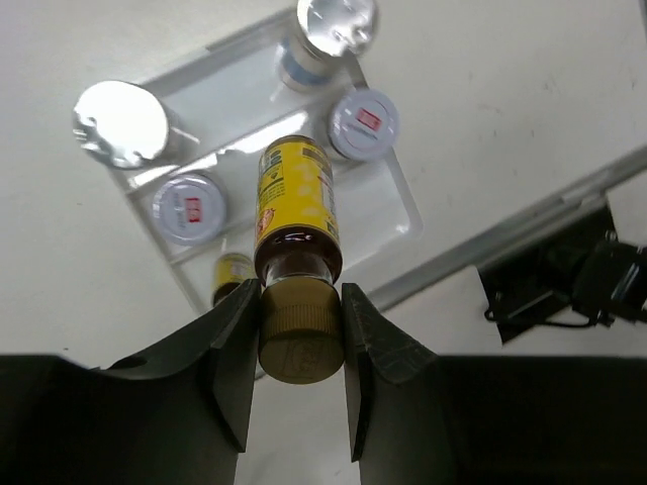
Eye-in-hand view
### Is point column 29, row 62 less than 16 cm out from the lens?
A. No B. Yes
A. No

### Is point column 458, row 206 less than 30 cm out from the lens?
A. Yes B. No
B. No

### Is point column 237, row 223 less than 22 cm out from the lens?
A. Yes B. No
B. No

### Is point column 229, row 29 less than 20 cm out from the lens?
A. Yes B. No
B. No

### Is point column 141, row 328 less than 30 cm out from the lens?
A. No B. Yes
A. No

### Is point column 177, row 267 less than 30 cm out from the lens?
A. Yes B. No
B. No

